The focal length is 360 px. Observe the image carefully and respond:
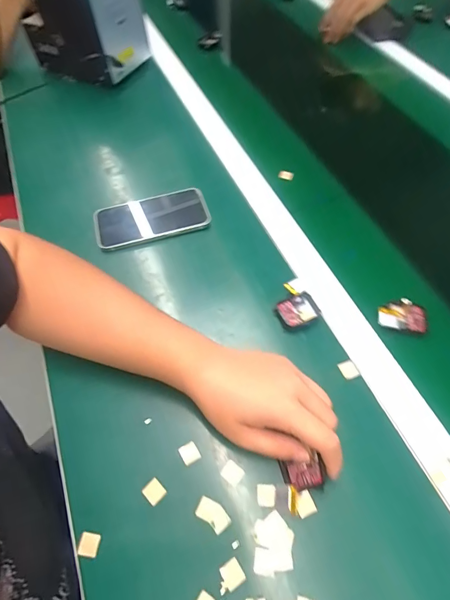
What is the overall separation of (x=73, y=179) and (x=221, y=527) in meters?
0.857

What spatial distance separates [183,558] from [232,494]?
60mm

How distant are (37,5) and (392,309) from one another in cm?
72.0

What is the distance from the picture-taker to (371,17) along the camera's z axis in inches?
29.18

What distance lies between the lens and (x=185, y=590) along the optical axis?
0.277 meters

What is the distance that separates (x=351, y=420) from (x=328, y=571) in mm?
123

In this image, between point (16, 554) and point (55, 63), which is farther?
point (55, 63)

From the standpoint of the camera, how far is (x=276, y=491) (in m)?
0.310

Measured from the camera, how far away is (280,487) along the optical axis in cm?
31.1

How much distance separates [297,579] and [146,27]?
821 mm

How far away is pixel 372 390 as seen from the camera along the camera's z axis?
355 millimetres

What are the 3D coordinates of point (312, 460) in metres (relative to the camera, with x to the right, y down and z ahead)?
(0.073, 0.135, 0.301)

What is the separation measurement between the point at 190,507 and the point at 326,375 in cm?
17.9

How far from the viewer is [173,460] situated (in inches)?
12.82

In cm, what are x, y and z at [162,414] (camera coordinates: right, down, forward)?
(-6.0, 11.1, 34.6)

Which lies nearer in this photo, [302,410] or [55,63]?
[302,410]

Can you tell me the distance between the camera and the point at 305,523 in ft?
0.981

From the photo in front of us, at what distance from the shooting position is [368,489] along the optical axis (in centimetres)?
31.3

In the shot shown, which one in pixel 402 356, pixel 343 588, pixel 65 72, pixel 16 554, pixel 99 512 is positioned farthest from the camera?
pixel 402 356

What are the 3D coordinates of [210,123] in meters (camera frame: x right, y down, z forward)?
(-0.040, -0.486, 0.983)

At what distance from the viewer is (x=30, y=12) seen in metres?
0.623

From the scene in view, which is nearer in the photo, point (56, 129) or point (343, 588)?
point (343, 588)

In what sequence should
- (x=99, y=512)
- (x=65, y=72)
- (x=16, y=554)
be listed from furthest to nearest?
1. (x=65, y=72)
2. (x=99, y=512)
3. (x=16, y=554)
